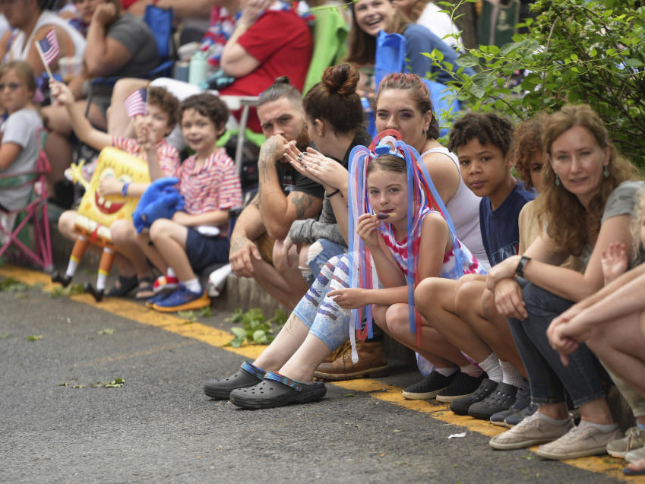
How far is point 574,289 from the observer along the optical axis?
257 inches

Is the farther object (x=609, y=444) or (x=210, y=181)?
(x=210, y=181)

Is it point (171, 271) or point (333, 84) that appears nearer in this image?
point (333, 84)

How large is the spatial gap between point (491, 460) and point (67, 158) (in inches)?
506

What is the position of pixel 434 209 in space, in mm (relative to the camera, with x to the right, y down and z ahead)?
(486, -142, 8350)

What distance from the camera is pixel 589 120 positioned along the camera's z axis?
263 inches

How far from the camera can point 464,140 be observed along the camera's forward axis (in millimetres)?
8467

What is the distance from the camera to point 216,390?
899cm

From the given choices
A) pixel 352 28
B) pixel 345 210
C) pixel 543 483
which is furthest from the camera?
pixel 352 28

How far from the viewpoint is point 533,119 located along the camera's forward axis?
25.5 feet

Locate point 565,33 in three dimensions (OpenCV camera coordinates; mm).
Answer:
(1074, -919, 8482)

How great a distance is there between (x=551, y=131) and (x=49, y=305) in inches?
346

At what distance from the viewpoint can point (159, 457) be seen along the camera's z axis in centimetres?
725

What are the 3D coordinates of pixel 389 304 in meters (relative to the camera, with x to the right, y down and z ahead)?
(0.29, 0.27, 8.34)

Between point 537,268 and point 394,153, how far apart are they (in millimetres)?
1762

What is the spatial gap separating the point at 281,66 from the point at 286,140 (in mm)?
5515

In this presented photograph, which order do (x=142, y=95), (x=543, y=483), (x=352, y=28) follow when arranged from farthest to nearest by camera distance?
(x=142, y=95), (x=352, y=28), (x=543, y=483)

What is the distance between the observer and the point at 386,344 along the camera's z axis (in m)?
10.5

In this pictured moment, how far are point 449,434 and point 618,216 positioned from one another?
136cm

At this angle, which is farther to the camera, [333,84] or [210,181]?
[210,181]

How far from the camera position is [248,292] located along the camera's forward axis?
13.3 m

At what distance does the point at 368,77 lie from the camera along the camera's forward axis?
13.8 m

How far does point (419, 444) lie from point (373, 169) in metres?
1.63
